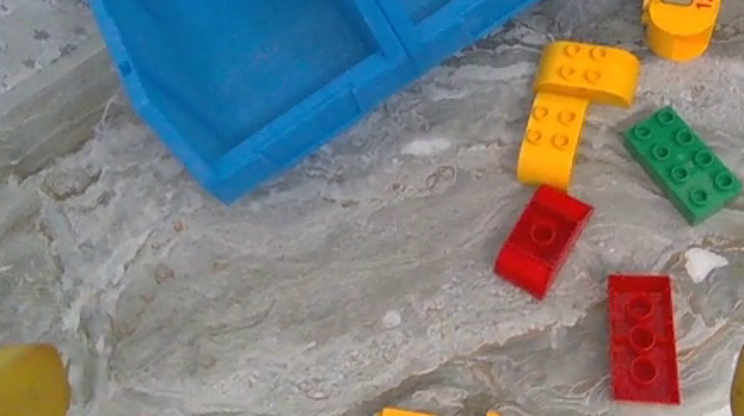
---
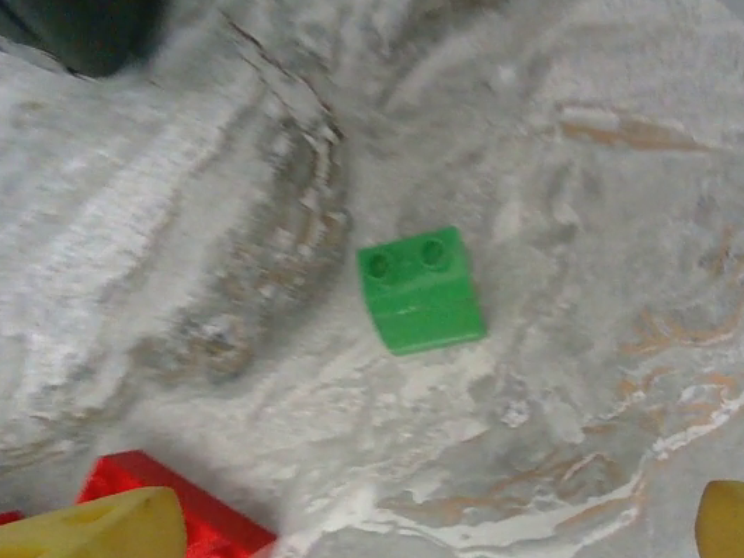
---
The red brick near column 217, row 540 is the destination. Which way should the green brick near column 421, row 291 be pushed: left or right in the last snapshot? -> left
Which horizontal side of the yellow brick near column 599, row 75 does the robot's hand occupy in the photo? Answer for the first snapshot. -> left
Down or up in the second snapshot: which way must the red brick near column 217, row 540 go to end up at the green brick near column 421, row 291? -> up
